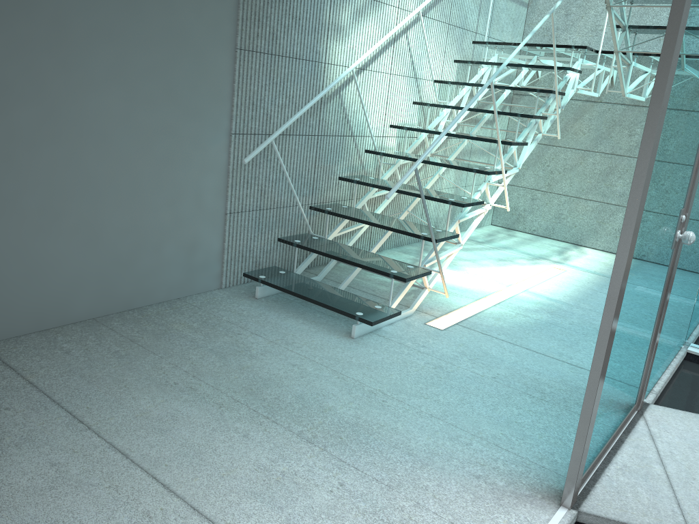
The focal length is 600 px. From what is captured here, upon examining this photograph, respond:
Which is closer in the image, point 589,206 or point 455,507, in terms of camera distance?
point 455,507

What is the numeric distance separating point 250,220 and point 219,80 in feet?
2.45

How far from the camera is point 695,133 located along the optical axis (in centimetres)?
194

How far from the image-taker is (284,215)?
11.2 ft

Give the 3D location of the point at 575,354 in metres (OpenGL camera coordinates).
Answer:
(1.06, -0.53, -2.83)

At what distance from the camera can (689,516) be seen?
5.69 feet

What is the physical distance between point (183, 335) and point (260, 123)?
3.84 feet

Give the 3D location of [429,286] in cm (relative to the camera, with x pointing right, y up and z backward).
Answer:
(42, -24, -318)

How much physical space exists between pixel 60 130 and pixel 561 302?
2.80 meters

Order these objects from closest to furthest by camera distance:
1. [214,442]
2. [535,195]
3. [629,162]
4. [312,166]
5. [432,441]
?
[214,442] < [432,441] < [312,166] < [629,162] < [535,195]

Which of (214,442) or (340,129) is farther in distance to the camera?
(340,129)

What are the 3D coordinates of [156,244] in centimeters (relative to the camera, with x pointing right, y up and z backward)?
(-89, -2, -280)

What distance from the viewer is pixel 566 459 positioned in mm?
1956

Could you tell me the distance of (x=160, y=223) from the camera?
9.16 feet

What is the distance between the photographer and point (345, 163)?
3762mm

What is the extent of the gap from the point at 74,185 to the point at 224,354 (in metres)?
0.90

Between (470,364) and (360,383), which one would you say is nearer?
(360,383)

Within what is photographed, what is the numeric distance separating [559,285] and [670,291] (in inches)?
67.1

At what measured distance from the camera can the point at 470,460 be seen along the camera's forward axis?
1893 millimetres

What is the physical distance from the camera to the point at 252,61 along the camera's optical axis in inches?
117

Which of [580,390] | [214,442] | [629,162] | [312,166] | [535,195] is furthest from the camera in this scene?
[535,195]

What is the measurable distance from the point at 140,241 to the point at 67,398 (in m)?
0.90

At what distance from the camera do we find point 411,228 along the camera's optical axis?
311 cm
